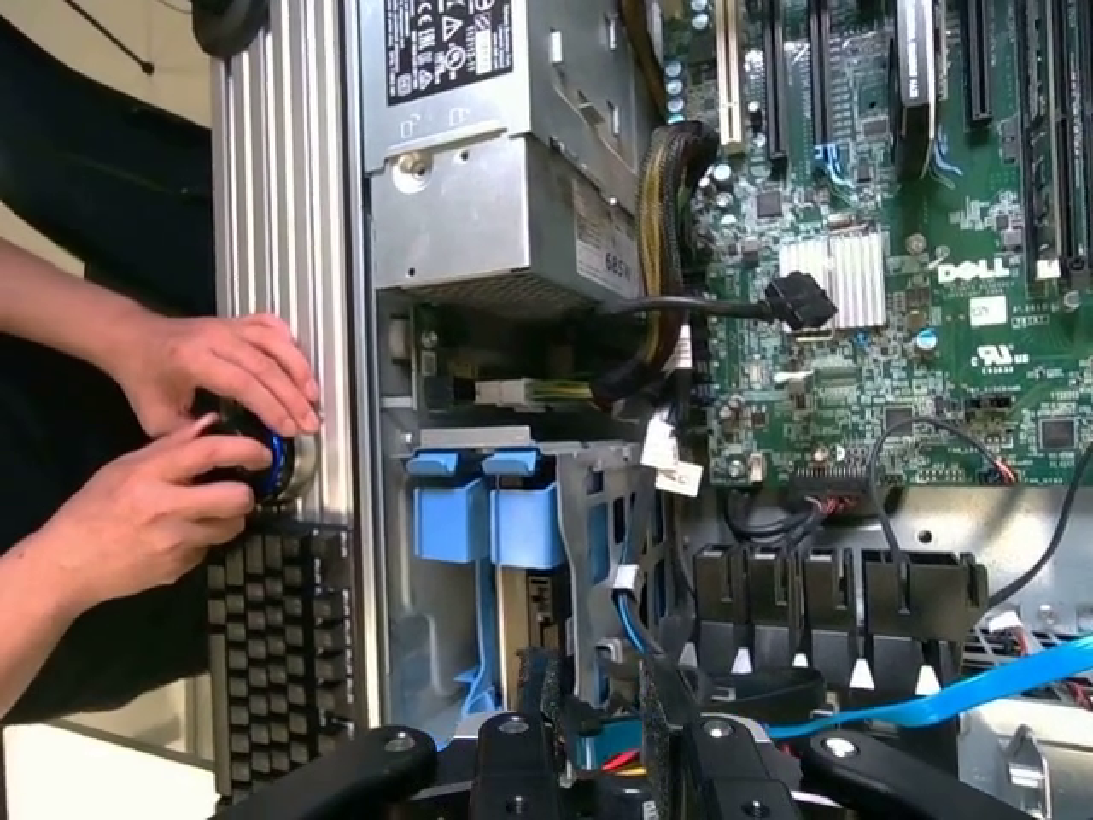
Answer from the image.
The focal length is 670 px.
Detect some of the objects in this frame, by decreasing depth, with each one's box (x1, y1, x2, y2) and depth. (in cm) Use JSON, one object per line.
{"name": "black keyboard", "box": [208, 530, 357, 803], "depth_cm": 44.3}
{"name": "silver heat sink", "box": [779, 231, 886, 330], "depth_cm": 30.4}
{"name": "blue cable", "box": [813, 144, 852, 188], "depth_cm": 30.2}
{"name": "green motherboard", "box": [664, 0, 1093, 485], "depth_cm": 29.2}
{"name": "black power connector", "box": [763, 272, 837, 331], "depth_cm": 26.5}
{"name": "silver power supply", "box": [362, 0, 652, 318], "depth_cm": 22.0}
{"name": "blue cable", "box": [767, 636, 1093, 741], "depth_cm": 18.5}

